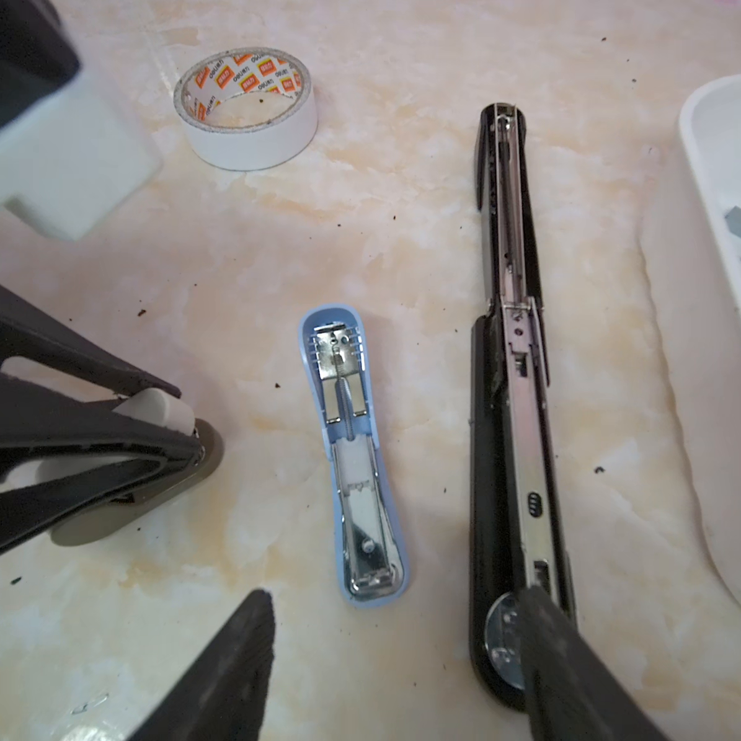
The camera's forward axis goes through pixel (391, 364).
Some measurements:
Q1. What is the vector from the point where the gripper's fingertips close together to the tape roll? Camera axes: x right, y down, z forward. Unit: millimetres.
A1. (-106, -229, 208)

